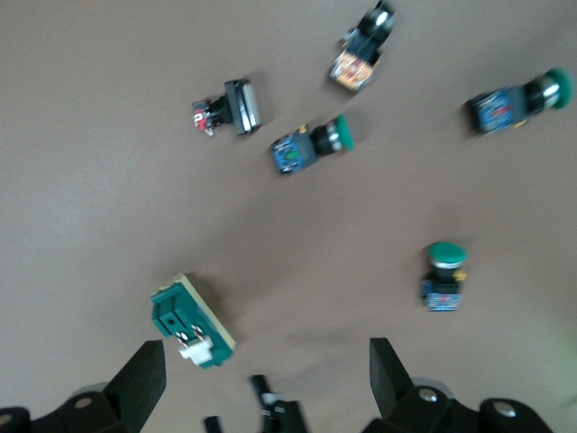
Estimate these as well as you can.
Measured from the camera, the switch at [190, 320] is 401 millimeters away.
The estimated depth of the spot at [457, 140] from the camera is 359 millimeters.
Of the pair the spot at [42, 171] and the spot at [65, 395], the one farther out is the spot at [65, 395].
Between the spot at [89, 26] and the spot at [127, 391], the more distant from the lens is the spot at [89, 26].
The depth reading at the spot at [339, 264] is 416 millimeters.
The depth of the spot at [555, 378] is 467 millimeters.
